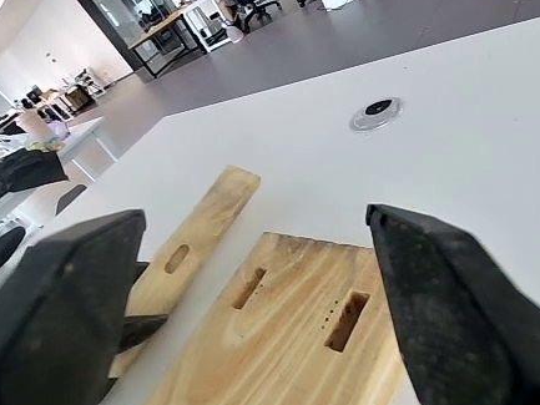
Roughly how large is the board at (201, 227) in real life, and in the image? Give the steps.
Real size ≈ 17.8 cm
Opposite edges: (141, 314), (243, 169)
Size in the image = √((243 − 141)² + (314 − 169)²) = 177 px
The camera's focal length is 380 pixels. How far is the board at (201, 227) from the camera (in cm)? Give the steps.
Depth = focal length × real size ÷ size in the image = 380 × 17.8 ÷ 177 = 38.2 cm
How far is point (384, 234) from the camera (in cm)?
9.1
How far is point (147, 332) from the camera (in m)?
0.321
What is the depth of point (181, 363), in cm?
24.7
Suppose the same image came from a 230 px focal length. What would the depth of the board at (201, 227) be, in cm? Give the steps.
Depth = focal length × real size ÷ size in the image = 230 × 17.8 ÷ 177 = 23.1 cm
